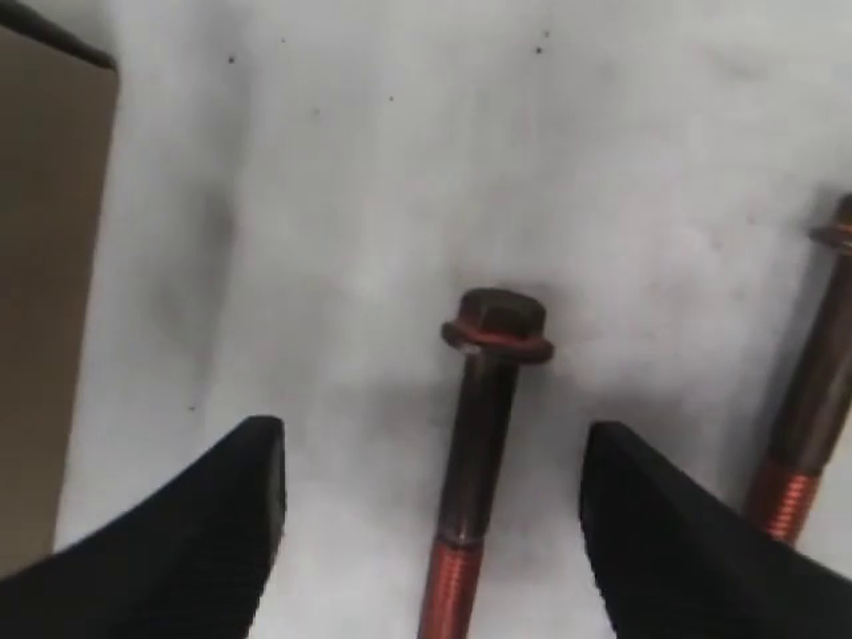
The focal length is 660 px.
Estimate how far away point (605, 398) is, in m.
0.13
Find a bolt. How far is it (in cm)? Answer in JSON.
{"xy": [485, 400], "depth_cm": 12.3}
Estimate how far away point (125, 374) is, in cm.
14.1
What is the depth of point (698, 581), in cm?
7.5
